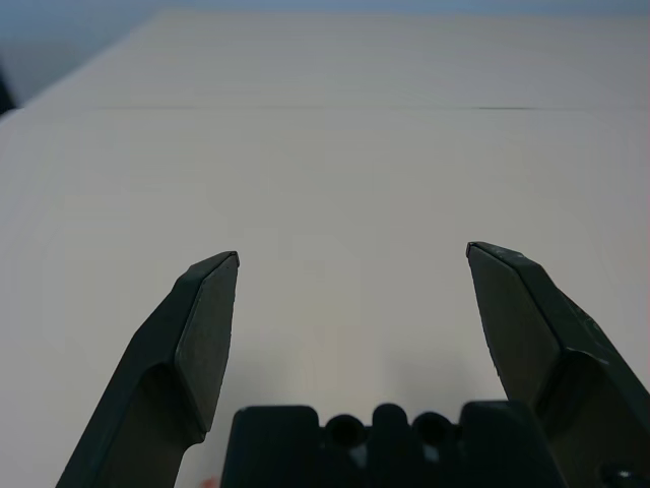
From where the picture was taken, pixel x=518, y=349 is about 9.3 cm away.
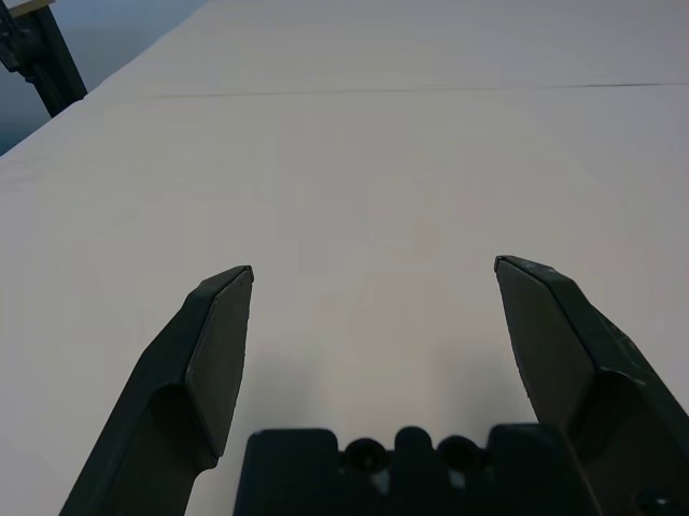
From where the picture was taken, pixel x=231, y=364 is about 10.5 cm away.
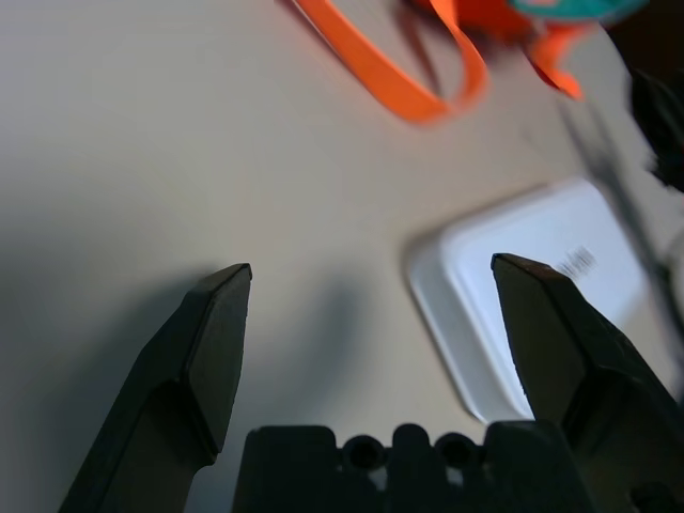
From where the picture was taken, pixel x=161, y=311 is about 12.4 cm away.
